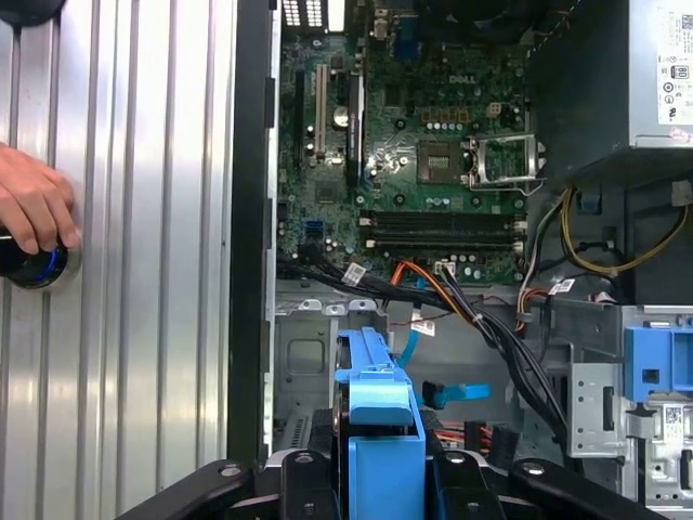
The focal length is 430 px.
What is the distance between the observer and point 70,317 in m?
0.430

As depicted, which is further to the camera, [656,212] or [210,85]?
[210,85]

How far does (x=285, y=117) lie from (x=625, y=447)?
38.2 centimetres

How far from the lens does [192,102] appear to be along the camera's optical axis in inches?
17.29

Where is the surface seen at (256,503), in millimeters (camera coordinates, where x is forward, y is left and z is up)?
(99, 20, -56)

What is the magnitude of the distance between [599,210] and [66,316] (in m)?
0.550

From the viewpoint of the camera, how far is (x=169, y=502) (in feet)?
0.302

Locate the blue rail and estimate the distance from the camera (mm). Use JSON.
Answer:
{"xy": [380, 417], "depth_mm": 117}

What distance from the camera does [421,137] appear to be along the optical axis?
422mm

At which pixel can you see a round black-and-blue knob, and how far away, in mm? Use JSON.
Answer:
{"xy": [27, 260], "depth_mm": 380}

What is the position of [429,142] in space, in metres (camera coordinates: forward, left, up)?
(0.420, -0.084, 0.120)

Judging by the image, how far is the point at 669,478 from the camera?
0.909 feet

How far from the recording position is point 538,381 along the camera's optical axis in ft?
1.155

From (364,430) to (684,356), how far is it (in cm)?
26.0

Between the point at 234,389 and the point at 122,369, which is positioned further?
the point at 122,369

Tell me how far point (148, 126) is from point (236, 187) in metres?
0.244

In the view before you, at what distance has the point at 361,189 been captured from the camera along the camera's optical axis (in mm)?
419

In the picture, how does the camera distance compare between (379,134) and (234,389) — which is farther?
(379,134)

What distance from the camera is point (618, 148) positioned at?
295 millimetres
